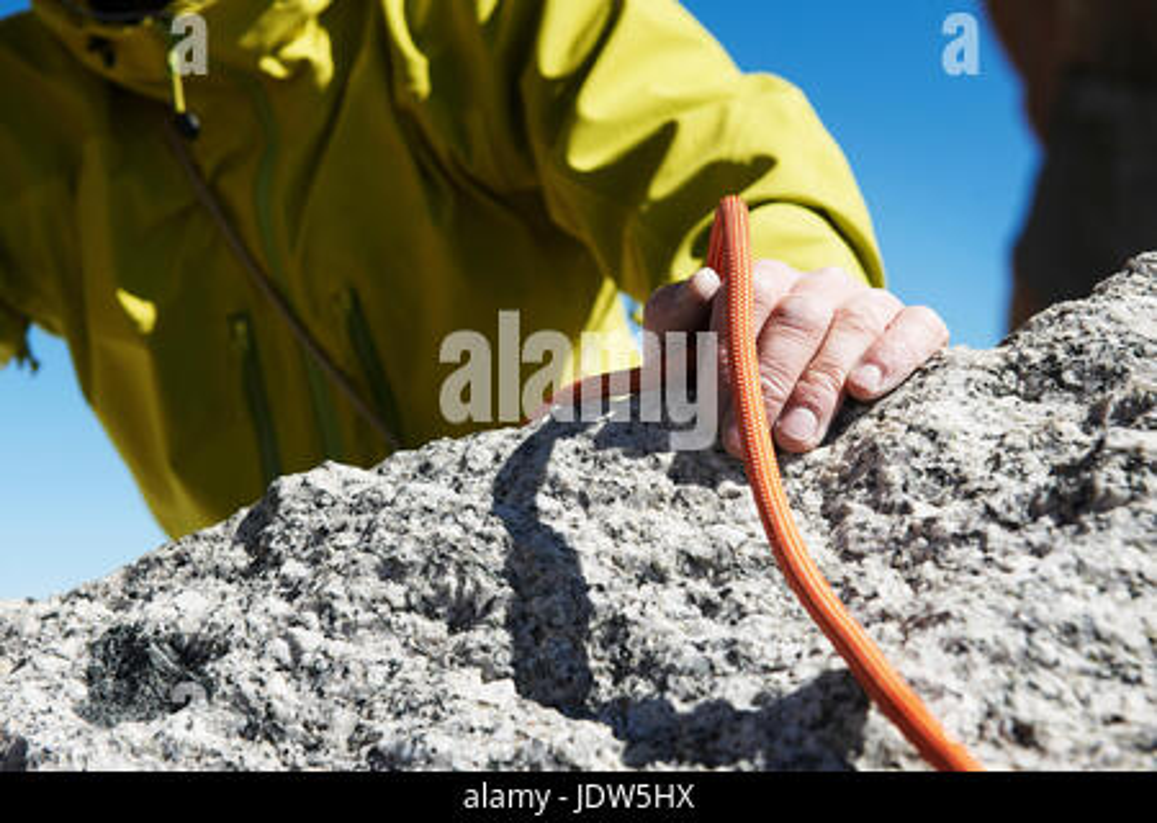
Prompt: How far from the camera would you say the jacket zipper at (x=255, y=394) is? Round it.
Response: 95cm

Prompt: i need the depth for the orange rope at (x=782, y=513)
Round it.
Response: 48cm

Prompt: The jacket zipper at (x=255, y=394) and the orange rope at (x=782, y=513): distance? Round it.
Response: 53cm

